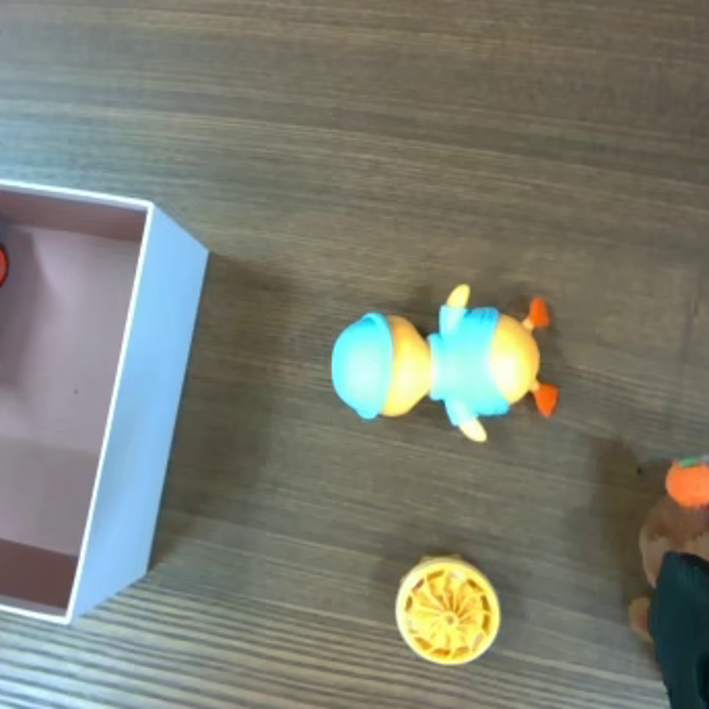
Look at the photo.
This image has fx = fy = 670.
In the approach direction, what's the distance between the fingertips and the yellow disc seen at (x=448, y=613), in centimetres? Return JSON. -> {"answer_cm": 17.4}
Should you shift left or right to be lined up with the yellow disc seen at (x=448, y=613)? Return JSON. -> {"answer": "right"}
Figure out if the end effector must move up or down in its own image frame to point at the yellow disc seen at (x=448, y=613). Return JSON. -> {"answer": "down"}
